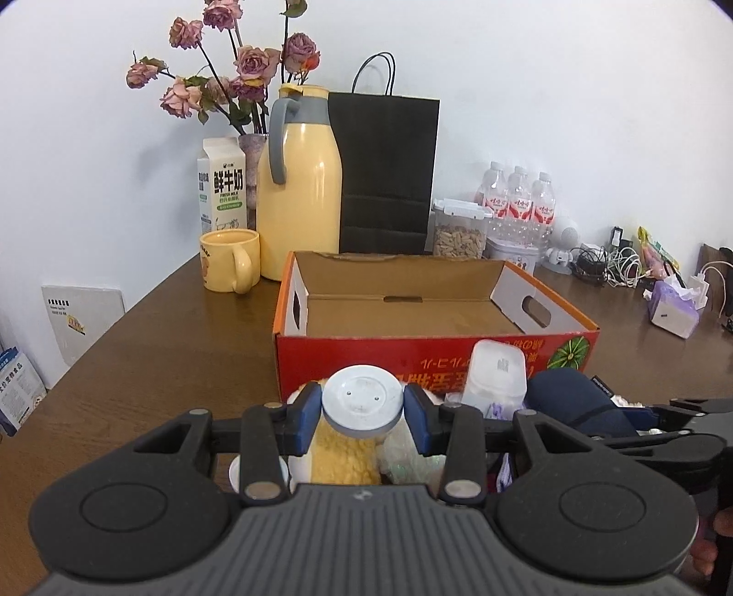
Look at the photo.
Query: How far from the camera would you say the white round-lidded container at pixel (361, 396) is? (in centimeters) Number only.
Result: 14.5
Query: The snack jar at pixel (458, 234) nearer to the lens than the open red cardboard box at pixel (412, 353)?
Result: no
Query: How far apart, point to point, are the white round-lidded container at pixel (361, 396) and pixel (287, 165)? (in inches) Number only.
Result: 16.0
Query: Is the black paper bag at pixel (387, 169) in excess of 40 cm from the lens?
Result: yes
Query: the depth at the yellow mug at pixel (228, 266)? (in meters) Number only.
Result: 0.463
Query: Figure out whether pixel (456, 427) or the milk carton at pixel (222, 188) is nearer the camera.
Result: pixel (456, 427)
